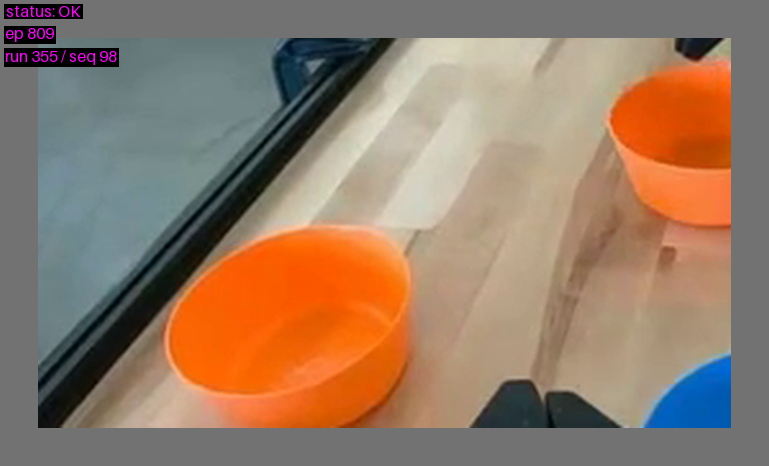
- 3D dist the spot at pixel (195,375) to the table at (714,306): 0.25 m.
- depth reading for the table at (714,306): 0.40 m.
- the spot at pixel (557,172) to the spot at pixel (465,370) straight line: 0.17 m.
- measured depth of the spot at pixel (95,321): 0.48 m.
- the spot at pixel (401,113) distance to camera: 0.63 m.
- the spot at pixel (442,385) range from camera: 0.40 m.
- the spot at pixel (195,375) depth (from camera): 0.40 m.
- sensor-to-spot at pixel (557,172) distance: 0.52 m.
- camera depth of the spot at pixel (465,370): 0.40 m.
